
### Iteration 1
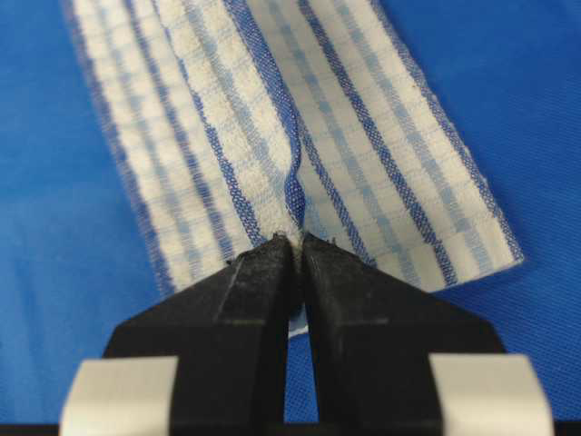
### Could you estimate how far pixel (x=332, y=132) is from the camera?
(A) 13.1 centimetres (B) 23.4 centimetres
B

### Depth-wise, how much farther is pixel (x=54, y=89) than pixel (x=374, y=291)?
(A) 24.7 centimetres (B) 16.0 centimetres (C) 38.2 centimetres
B

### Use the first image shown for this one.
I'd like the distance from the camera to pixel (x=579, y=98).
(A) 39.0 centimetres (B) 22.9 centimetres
B


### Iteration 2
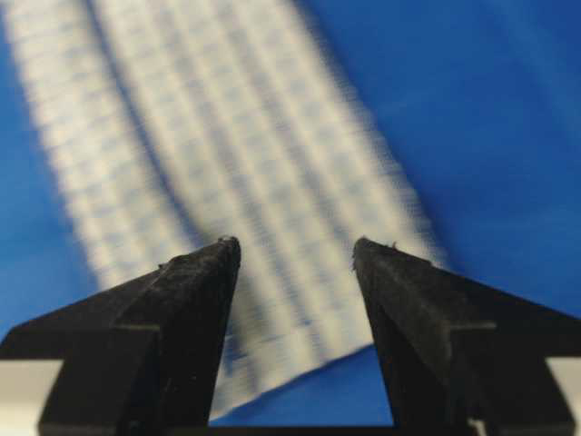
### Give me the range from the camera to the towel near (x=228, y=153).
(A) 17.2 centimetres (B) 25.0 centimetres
B

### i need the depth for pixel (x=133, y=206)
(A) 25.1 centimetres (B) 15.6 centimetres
A


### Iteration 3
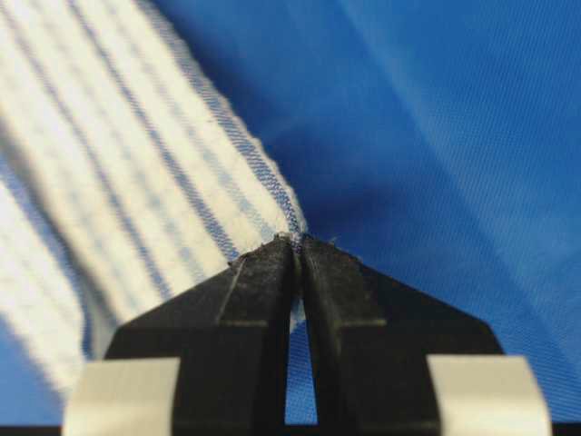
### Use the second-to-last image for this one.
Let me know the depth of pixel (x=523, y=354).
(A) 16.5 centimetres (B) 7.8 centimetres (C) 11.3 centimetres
B

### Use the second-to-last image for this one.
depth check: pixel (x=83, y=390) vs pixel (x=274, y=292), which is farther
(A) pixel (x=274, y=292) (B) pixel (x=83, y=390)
A

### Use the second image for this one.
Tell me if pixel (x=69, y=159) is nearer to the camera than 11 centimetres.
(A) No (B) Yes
A

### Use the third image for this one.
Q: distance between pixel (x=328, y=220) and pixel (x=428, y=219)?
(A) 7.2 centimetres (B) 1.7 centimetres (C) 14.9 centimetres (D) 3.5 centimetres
D

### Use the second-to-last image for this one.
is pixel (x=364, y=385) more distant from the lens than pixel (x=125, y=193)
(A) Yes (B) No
B

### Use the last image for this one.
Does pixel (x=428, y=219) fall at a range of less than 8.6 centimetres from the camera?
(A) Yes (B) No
B

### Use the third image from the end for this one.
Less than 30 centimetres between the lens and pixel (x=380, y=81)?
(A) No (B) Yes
B

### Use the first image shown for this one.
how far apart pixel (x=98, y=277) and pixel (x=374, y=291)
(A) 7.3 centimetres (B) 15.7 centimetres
B

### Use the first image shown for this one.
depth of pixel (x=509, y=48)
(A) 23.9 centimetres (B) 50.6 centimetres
A

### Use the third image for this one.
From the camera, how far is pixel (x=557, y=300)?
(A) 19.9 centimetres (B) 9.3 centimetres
A

